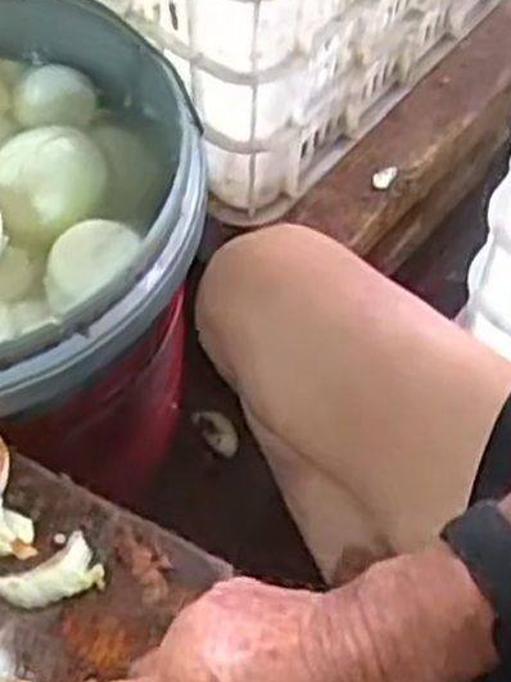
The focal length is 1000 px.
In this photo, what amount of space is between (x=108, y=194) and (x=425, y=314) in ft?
0.700

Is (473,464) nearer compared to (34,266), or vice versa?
(473,464)

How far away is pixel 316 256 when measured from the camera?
59.4cm

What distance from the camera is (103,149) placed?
0.651 metres

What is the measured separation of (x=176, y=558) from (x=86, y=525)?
5.0cm

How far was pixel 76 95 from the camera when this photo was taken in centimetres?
65.7

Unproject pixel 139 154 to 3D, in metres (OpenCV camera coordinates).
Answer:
(-0.080, -0.128, 0.673)

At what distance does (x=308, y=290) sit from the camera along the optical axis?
1.891ft

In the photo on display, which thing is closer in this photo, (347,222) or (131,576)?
(131,576)

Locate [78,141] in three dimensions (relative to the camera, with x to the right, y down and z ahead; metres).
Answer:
(-0.115, -0.129, 0.635)

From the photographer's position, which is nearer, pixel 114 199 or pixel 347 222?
pixel 114 199

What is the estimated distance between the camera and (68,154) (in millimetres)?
618

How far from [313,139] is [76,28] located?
0.219 m

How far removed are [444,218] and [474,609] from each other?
2.051 ft

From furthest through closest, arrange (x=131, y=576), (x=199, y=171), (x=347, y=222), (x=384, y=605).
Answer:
1. (x=347, y=222)
2. (x=199, y=171)
3. (x=131, y=576)
4. (x=384, y=605)

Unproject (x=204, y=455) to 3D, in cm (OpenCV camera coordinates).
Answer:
(-4.5, 9.8, 89.9)

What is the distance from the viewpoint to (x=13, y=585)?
0.517m

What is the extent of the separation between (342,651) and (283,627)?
0.026m

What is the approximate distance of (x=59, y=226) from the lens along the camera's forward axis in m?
0.633

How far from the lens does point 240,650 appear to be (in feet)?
1.364

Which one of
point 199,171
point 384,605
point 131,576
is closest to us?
point 384,605

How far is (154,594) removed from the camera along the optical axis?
0.523 m

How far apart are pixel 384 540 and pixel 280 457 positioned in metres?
0.074
